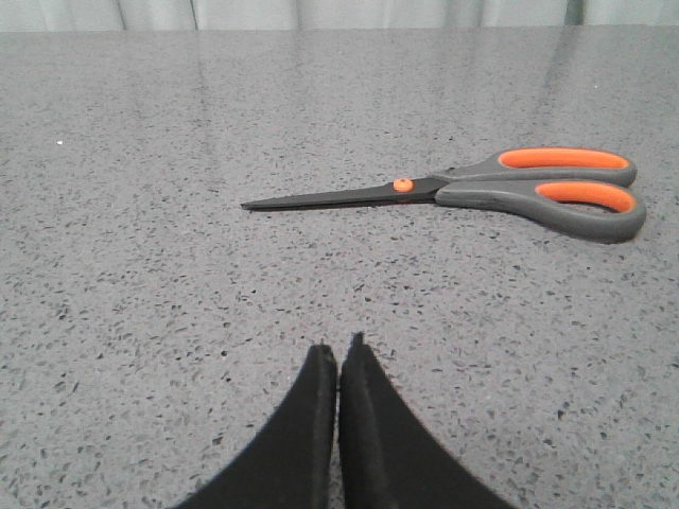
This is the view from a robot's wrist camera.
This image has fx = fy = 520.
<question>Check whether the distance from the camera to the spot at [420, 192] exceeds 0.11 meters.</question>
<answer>yes</answer>
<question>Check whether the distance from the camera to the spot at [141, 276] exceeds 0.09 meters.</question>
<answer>yes</answer>
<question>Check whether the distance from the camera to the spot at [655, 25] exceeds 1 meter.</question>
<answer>no</answer>
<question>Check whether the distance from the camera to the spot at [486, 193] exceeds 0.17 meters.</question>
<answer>yes</answer>
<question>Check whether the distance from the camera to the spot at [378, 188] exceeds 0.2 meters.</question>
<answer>yes</answer>
